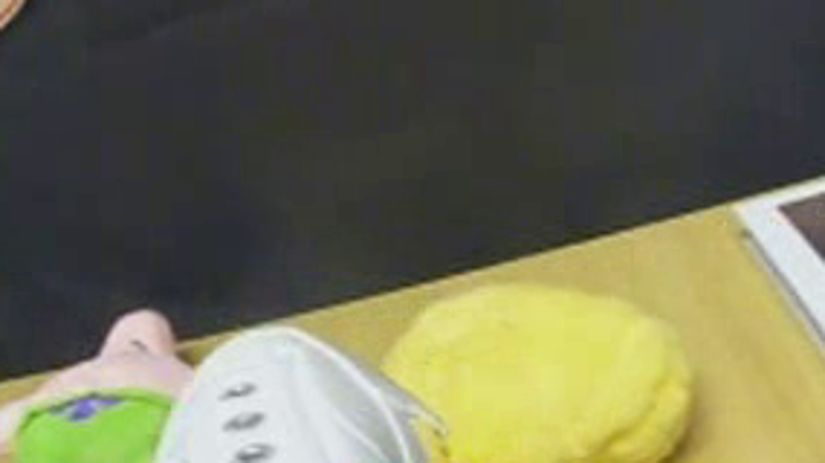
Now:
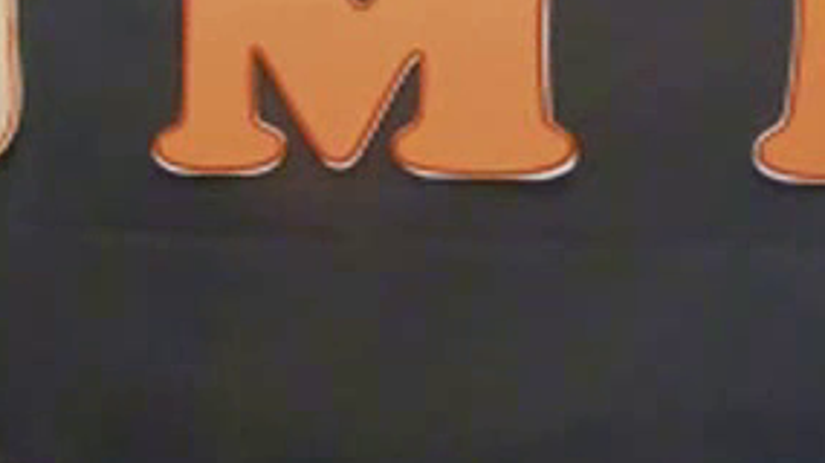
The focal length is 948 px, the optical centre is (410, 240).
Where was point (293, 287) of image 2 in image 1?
[378, 6]
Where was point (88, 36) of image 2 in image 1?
out of view
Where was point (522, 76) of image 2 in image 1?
out of view
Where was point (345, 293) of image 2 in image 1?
out of view
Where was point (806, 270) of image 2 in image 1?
out of view
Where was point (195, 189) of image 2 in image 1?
out of view
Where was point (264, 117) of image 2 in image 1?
out of view
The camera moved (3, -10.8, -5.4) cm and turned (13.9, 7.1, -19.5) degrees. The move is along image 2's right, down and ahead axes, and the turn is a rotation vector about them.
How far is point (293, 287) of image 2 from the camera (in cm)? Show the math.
Same point in image 1: (378, 6)
Lens distortion: too large to triangulate
Depth by eye ≈ 92.9 cm
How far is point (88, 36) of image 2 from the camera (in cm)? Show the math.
Same point in image 1: out of view, so can't triangulate
Depth by eye ≈ 89.5 cm
